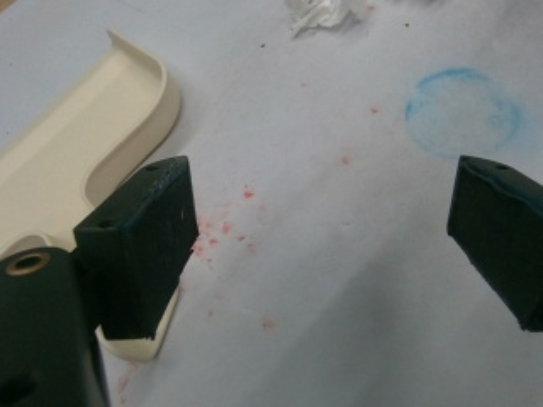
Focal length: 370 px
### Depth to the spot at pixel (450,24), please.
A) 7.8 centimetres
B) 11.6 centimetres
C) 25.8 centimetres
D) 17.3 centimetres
D) 17.3 centimetres

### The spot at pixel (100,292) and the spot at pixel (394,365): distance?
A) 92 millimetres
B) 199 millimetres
A) 92 millimetres

